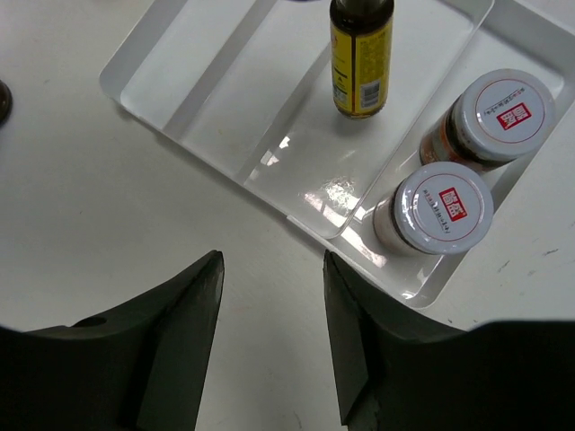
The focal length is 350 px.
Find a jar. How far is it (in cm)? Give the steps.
Position in the image: (437, 213)
Edge pixels: (432, 163), (434, 254)
Apparent size = sqrt((434 - 432)**2 + (254 - 163)**2) = 91 px
Real size ~ 5.9 cm
Distance = focal length * real size / apparent size = 350 * 5.9 / 91 = 22.7 cm
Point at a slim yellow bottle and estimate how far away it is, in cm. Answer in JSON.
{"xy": [362, 22], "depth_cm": 19.5}
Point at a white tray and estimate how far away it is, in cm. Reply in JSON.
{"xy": [234, 83], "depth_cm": 34.4}
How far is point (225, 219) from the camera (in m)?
0.33
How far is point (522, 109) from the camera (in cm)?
23.0
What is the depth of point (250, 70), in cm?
34.4
